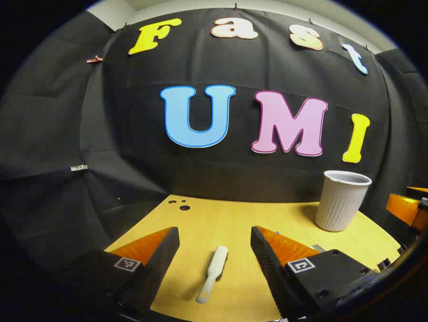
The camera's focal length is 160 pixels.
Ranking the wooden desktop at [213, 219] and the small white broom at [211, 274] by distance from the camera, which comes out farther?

The wooden desktop.

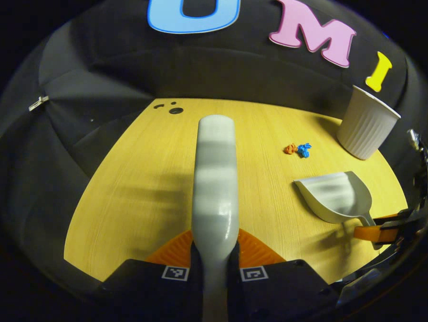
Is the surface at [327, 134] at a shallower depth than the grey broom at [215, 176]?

No.

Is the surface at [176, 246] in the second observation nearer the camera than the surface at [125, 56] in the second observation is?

Yes.

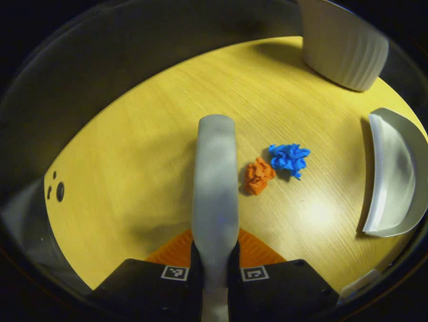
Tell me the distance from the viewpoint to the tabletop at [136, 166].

195mm.

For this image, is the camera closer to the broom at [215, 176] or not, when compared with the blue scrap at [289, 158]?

Yes.

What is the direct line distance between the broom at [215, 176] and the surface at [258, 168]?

52mm.

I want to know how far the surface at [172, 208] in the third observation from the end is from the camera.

701mm.

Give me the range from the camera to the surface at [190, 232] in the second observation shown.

123mm.

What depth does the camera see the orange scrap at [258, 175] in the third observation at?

151mm.

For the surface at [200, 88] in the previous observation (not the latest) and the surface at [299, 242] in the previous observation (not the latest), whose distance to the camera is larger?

The surface at [200, 88] in the previous observation (not the latest).

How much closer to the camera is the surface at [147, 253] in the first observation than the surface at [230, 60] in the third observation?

170mm.

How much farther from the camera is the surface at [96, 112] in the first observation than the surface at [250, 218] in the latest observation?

447mm.

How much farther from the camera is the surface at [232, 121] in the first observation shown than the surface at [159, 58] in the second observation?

267mm.

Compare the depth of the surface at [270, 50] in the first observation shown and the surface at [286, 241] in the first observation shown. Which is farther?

The surface at [270, 50] in the first observation shown.

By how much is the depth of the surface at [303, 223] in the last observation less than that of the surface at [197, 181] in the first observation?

638mm.

